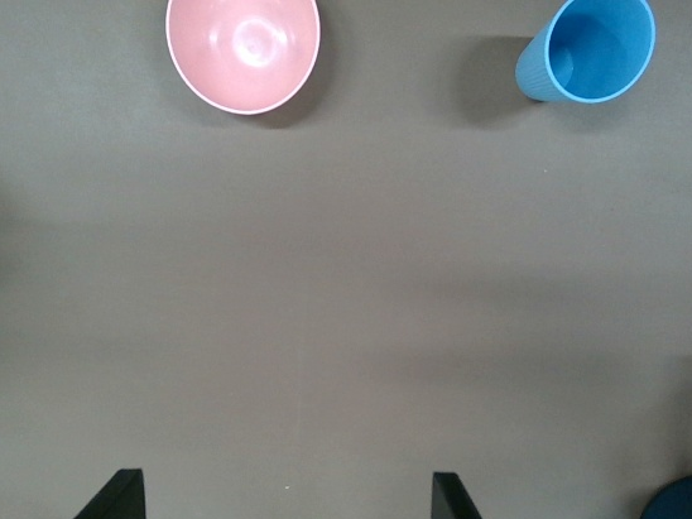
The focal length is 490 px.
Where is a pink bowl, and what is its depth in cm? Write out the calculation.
Location: (244, 53)
Edges: (172, 56), (316, 56)
Apparent size = 316 − 172 = 144 px
Real size ≈ 12.9 cm
Depth = focal length × real size / apparent size = 490 × 12.9 / 144 = 43.9 cm
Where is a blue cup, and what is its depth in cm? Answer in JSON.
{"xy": [592, 51], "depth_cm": 43.4}
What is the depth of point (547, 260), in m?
0.526
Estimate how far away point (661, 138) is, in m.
0.489
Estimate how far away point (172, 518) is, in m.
0.635
